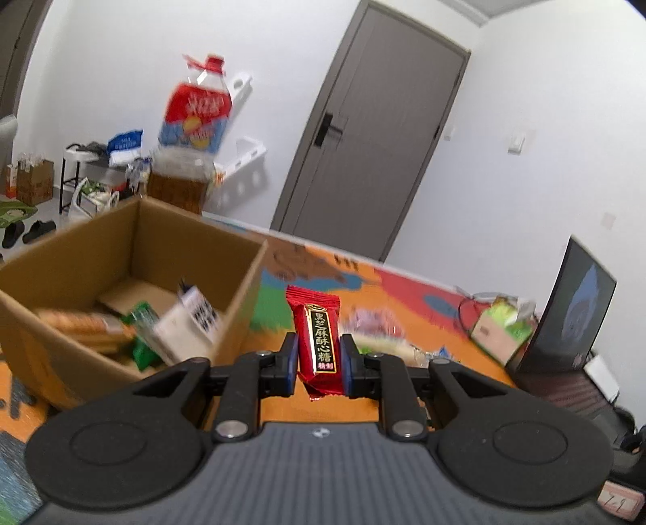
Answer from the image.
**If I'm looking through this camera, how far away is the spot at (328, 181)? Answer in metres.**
1.94 metres

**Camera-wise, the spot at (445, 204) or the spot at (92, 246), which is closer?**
the spot at (92, 246)

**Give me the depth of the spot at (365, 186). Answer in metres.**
1.98 metres

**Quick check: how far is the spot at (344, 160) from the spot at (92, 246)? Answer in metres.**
1.85 metres

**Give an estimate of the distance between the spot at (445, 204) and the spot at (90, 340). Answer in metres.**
1.78 metres

